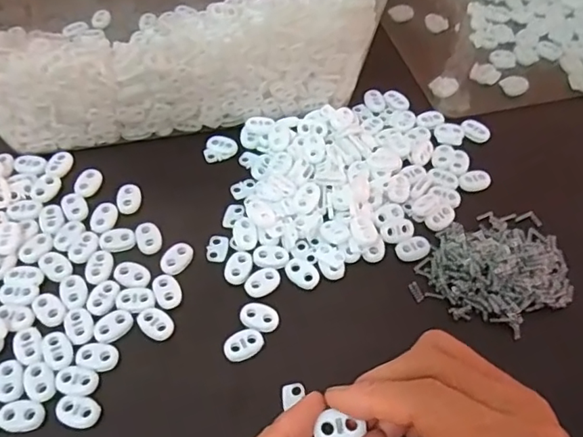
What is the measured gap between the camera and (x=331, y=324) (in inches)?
12.66

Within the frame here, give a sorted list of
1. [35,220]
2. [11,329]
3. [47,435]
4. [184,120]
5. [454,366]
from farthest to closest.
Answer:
[184,120] > [35,220] > [11,329] > [47,435] > [454,366]

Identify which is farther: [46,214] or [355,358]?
[46,214]

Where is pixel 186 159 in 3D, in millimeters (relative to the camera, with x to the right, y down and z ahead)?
(-75, -42, 390)

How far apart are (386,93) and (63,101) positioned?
0.239m

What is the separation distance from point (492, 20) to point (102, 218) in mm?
384

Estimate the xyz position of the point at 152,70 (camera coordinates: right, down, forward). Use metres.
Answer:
(-0.089, -0.094, 0.345)

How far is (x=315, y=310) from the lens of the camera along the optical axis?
1.067 ft

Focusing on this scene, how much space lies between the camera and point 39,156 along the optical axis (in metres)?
0.384

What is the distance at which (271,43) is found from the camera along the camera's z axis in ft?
1.128

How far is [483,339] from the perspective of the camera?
1.053 ft

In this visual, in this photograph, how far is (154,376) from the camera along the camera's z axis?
298 mm

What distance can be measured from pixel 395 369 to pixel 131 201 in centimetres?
21.7

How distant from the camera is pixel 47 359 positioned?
0.298 metres

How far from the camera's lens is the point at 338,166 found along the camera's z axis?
1.222 ft

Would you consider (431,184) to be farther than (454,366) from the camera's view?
Yes

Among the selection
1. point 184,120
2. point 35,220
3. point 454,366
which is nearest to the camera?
point 454,366

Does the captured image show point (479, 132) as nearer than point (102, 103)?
No

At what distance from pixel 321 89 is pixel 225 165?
0.089m

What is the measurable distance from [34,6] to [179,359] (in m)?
0.304

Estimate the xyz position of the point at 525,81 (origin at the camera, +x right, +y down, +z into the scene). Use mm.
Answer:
(192, -112, 446)

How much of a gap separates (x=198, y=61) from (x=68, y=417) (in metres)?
0.224

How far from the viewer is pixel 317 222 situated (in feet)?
1.155
